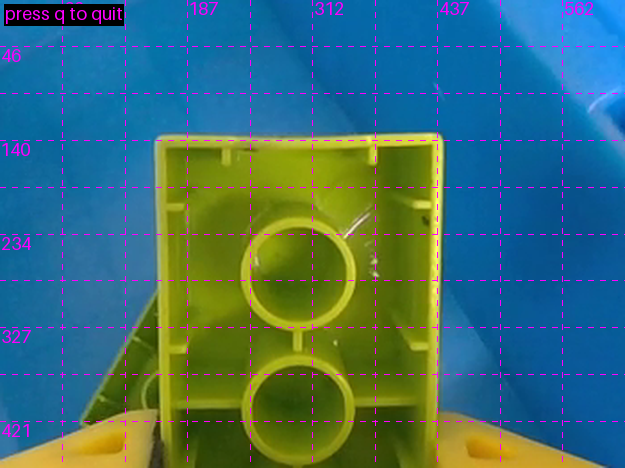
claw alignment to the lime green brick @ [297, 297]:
right by 0.0 cm, then up by 2.3 cm
